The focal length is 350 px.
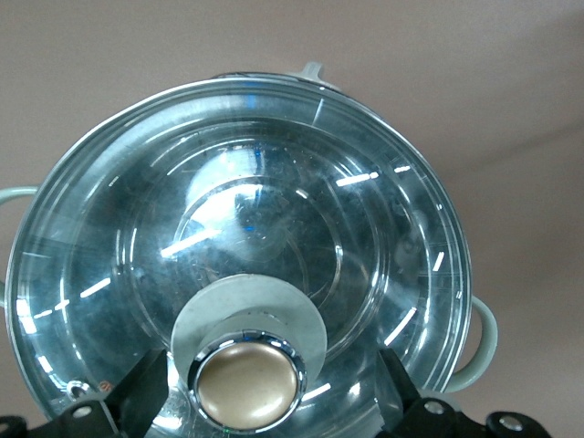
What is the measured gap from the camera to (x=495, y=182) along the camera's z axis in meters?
0.33

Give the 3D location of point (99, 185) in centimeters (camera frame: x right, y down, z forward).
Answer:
(-10.0, -1.9, 18.1)

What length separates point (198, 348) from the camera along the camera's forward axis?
145mm

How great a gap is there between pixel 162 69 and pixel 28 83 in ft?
0.35

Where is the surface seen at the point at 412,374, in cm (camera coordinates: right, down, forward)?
(7.1, 9.1, 21.0)

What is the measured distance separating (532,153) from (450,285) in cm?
21.6

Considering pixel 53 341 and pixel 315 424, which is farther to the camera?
pixel 315 424

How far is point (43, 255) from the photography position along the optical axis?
0.18 metres

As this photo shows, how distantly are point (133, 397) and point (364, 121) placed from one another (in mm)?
155

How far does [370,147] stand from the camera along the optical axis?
0.19 meters

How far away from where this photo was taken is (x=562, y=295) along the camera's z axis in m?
0.36

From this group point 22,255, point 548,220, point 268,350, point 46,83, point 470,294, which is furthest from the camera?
point 548,220

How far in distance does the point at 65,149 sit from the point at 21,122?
3.8 centimetres

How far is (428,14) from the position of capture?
0.30 metres

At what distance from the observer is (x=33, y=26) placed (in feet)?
0.90

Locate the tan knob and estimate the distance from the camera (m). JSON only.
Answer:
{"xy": [248, 385], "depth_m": 0.132}

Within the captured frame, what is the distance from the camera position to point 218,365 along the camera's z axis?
0.13 m

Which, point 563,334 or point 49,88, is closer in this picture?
point 49,88
